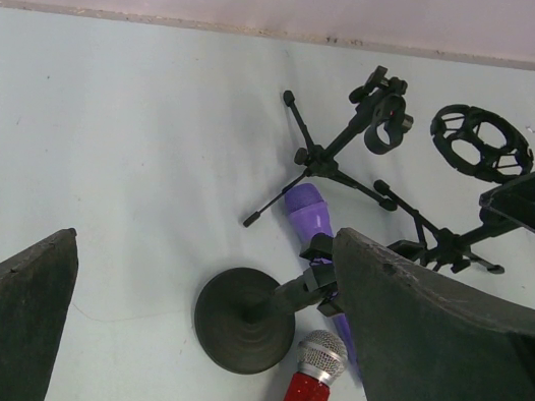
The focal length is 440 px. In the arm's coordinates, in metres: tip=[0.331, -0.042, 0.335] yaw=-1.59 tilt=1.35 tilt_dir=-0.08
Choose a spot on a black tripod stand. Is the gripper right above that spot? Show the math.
Black tripod stand: pixel (378, 98)
Where the gripper would land: (134, 347)
Gap right in the image ≈ 0.200 m
Gap up in the image ≈ 0.205 m
Image right, in the arm's axes = (cos(yaw), sin(yaw)) = (cos(-1.59), sin(-1.59)) = (-0.019, -1.000)
Image up, in the arm's axes = (-sin(yaw), cos(yaw)) = (1.000, -0.019)
Move = gap right × image right + gap up × image up = 0.200 × (-0.019, -1.000) + 0.205 × (1.000, -0.019) = (0.201, -0.204) m
New position = tip + move = (0.331, -0.042) + (0.201, -0.204) = (0.532, -0.246) m
Length of the move = √(0.201² + (-0.204)²) = 0.286 m
Lined up (within 0.02 m)? 0.286 ≥ 0.02, so no
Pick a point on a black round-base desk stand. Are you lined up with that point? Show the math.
Black round-base desk stand: pixel (246, 306)
Where the gripper would land: (134, 347)
Gap right in the image ≈ 0.112 m
Gap up in the image ≈ 0.041 m
Image right, in the arm's axes = (cos(yaw), sin(yaw)) = (cos(-1.59), sin(-1.59)) = (-0.019, -1.000)
Image up, in the arm's axes = (-sin(yaw), cos(yaw)) = (1.000, -0.019)
Move = gap right × image right + gap up × image up = 0.112 × (-0.019, -1.000) + 0.041 × (1.000, -0.019) = (0.039, -0.113) m
New position = tip + move = (0.331, -0.042) + (0.039, -0.113) = (0.370, -0.155) m
Length of the move = √(0.039² + (-0.113)²) = 0.120 m
Lined up (within 0.02 m)? 0.120 ≥ 0.02, so no
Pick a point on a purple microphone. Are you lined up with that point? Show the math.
Purple microphone: pixel (303, 199)
Where the gripper would land: (134, 347)
Gap right in the image ≈ 0.179 m
Gap up in the image ≈ 0.159 m
Image right, in the arm's axes = (cos(yaw), sin(yaw)) = (cos(-1.59), sin(-1.59)) = (-0.019, -1.000)
Image up, in the arm's axes = (-sin(yaw), cos(yaw)) = (1.000, -0.019)
Move = gap right × image right + gap up × image up = 0.179 × (-0.019, -1.000) + 0.159 × (1.000, -0.019) = (0.156, -0.182) m
New position = tip + move = (0.331, -0.042) + (0.156, -0.182) = (0.487, -0.224) m
Length of the move = √(0.156² + (-0.182)²) = 0.240 m
Lined up (within 0.02 m)? 0.240 ≥ 0.02, so no
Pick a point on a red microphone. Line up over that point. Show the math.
Red microphone: pixel (321, 352)
Where the gripper would land: (134, 347)
Gap right in the image ≈ 0.180 m
Gap up in the image ≈ -0.006 m
Image right, in the arm's axes = (cos(yaw), sin(yaw)) = (cos(-1.59), sin(-1.59)) = (-0.019, -1.000)
Image up, in the arm's axes = (-sin(yaw), cos(yaw)) = (1.000, -0.019)
Move = gap right × image right + gap up × image up = 0.180 × (-0.019, -1.000) + (-0.006) × (1.000, -0.019) = (-0.009, -0.180) m
New position = tip + move = (0.331, -0.042) + (-0.009, -0.180) = (0.322, -0.222) m
Length of the move = √((-0.009)² + (-0.180)²) = 0.180 m
Lined up before moving (within 0.02 m)? 0.180 ≥ 0.02, so no
